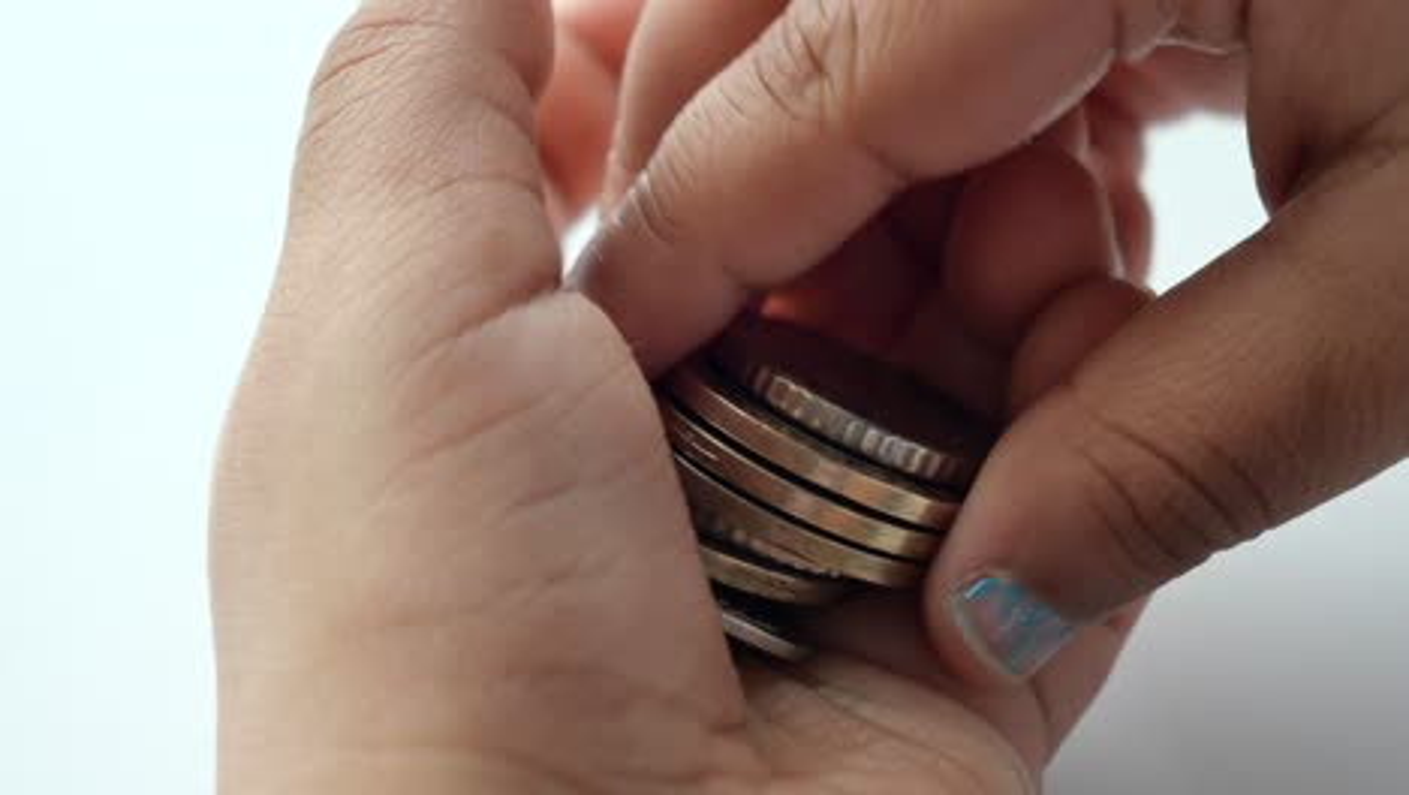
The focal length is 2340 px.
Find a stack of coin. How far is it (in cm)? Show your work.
Location: (811, 474)
Edges: (721, 338), (886, 585)
Size in the image = sqrt((886 - 721)^2 + (585 - 338)^2) = 297 px
Actual size ≈ 2.1 cm
Depth = focal length * actual size / size in the image = 2340 * 2.1 / 297 = 16.5 cm
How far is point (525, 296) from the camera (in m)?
0.159
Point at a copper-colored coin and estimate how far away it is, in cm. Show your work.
Location: (805, 450)
Edges: (666, 377), (952, 522)
Size in the image = sqrt((952 - 666)^2 + (522 - 377)^2) = 321 px
Actual size ≈ 2.2 cm
Depth = focal length * actual size / size in the image = 2340 * 2.2 / 321 = 16.0 cm
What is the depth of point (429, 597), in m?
0.152
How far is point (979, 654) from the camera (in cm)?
16.6
